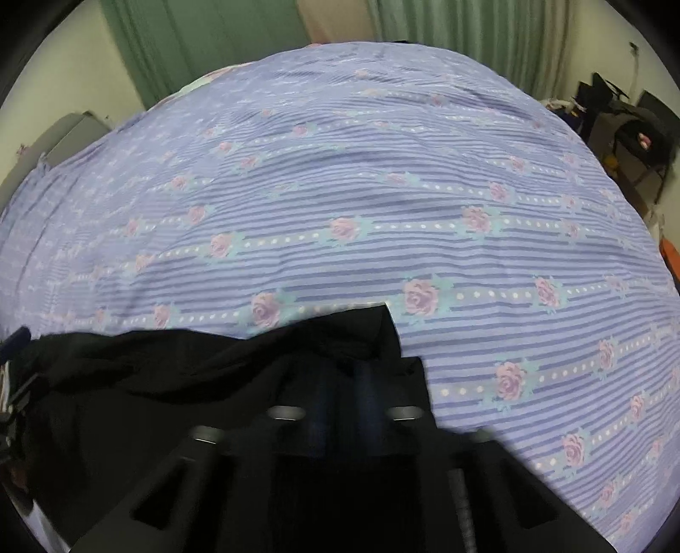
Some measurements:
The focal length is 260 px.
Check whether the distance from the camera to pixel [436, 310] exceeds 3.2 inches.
Yes
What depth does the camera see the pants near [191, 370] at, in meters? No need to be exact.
Around 0.13 meters
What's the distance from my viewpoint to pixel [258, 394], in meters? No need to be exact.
Around 0.12 meters
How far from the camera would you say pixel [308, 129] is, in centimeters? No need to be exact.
Around 23 centimeters
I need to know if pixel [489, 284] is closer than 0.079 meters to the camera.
No
